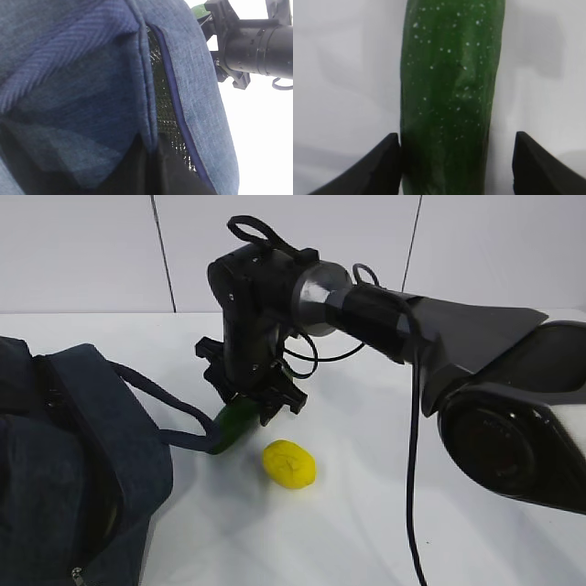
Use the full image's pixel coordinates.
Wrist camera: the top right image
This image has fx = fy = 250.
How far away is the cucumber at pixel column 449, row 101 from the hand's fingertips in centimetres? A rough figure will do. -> 3 centimeters
